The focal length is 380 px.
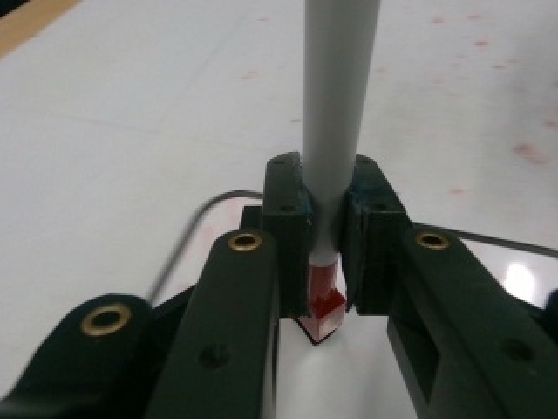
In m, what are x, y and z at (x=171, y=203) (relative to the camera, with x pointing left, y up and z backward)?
(0.050, 0.003, -0.179)

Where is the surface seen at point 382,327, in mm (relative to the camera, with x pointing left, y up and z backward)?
(-36, -41, -130)

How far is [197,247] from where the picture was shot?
0.522ft

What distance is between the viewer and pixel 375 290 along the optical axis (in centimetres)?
8.5

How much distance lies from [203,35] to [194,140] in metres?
0.12

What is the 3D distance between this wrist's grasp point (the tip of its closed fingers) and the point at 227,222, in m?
0.07

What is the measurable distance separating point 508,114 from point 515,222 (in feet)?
0.24

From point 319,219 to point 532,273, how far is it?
98 millimetres

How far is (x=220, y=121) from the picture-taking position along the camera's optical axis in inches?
8.45

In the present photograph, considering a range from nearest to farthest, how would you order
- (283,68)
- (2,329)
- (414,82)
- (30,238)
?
(2,329) → (30,238) → (414,82) → (283,68)

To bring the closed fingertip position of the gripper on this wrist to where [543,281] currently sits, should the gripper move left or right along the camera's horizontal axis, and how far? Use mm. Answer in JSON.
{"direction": "right", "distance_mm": 88}

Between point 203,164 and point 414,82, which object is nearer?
point 203,164

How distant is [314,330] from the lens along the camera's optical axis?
0.363 ft

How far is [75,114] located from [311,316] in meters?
0.20

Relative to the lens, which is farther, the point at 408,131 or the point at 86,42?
the point at 86,42

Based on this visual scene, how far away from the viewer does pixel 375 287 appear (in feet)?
0.28

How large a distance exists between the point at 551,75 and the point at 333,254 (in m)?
0.21

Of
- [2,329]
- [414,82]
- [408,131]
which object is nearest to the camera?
[2,329]

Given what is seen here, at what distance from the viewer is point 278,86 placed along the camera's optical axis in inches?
9.11

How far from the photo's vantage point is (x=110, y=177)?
19.5 centimetres

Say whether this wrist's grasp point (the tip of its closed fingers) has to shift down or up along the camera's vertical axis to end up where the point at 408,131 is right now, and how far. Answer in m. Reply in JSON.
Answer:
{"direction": "up", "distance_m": 0.036}

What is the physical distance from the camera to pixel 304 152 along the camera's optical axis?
87 mm

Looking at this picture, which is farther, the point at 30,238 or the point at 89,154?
the point at 89,154

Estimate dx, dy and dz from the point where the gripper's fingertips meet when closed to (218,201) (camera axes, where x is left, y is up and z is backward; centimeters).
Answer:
(3.7, -0.1, -6.6)

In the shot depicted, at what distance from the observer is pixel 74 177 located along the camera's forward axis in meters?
0.20

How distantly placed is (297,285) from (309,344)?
2.17 inches

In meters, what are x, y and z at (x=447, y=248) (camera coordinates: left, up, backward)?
(-0.033, -0.008, -0.072)
